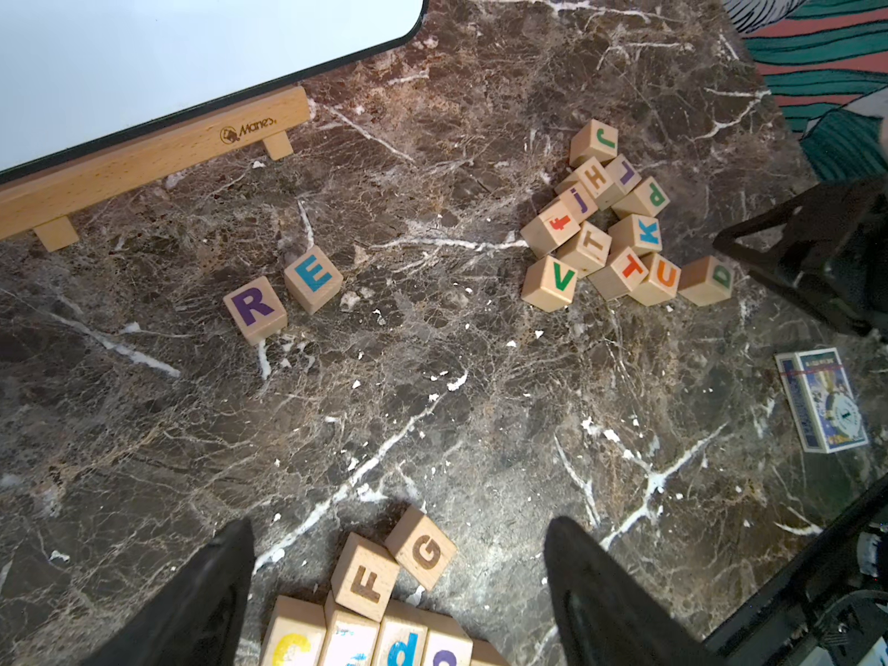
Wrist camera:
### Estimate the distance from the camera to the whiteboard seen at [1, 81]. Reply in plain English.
Roughly 177 mm.

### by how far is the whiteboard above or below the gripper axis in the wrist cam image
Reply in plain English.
104 mm up in the tool frame.

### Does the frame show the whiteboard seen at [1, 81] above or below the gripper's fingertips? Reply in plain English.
In the frame, the whiteboard seen at [1, 81] is above the gripper's fingertips.

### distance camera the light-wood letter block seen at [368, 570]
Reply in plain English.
Roughly 219 mm.

